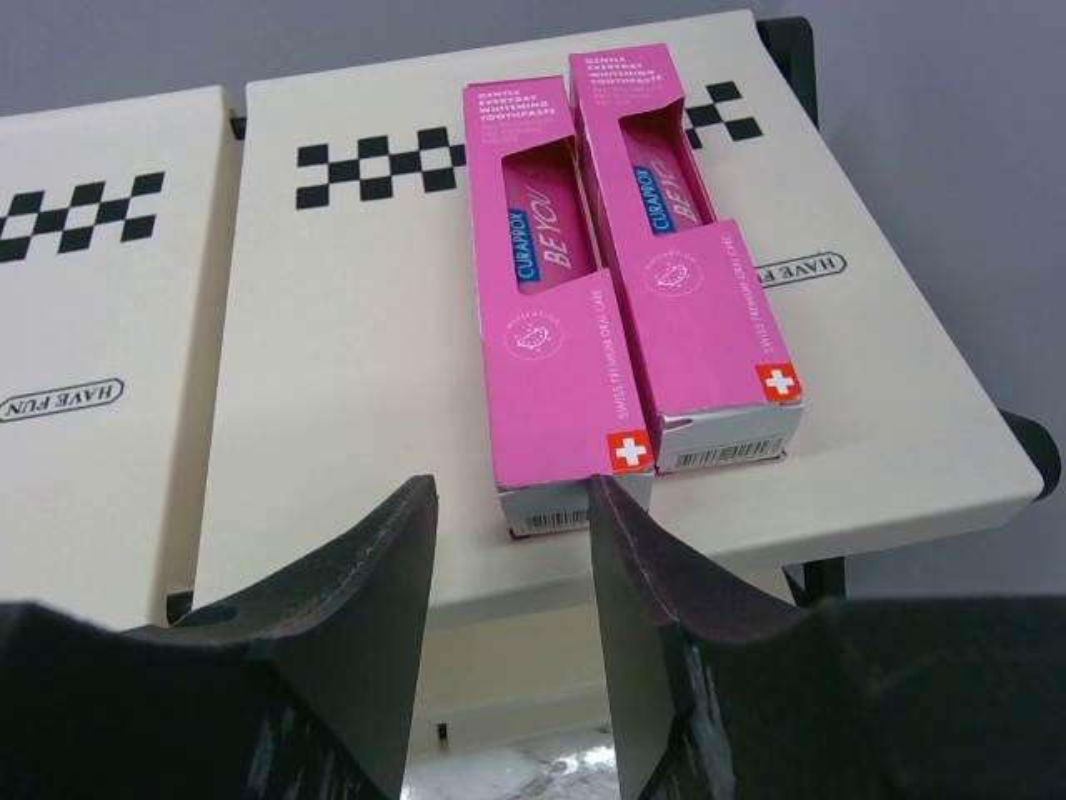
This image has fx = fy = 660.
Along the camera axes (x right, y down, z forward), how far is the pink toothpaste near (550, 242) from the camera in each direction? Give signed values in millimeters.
(4, -48, 194)
